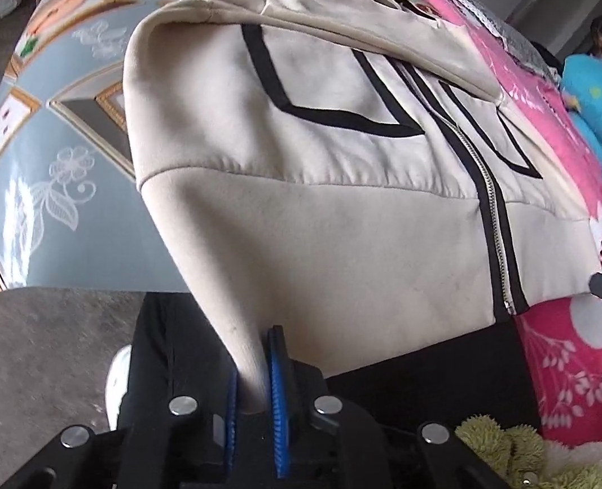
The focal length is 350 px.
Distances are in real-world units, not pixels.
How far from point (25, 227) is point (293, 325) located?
12.7 cm

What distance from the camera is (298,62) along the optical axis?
0.776 feet

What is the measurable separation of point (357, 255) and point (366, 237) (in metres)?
0.011

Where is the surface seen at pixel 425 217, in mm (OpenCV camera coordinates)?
(74, -16, 196)

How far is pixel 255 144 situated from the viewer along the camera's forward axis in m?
0.164

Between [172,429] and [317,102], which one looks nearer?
[172,429]

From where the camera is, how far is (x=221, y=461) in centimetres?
6.1

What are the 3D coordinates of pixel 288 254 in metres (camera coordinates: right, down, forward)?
(-0.006, 0.004, 0.149)

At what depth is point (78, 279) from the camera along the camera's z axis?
0.380ft

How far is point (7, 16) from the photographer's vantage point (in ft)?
2.543

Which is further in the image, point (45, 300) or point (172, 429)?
point (45, 300)

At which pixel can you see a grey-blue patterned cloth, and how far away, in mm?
(39, 180), 127 mm

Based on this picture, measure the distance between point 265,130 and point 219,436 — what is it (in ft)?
0.486

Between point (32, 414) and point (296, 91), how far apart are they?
61.4 cm

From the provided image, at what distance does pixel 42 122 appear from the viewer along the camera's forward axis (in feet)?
0.466

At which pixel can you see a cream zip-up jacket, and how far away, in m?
(304,226), 0.157 m

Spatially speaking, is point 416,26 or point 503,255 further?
point 416,26

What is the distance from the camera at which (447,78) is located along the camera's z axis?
1.189ft

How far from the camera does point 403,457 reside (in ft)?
0.216
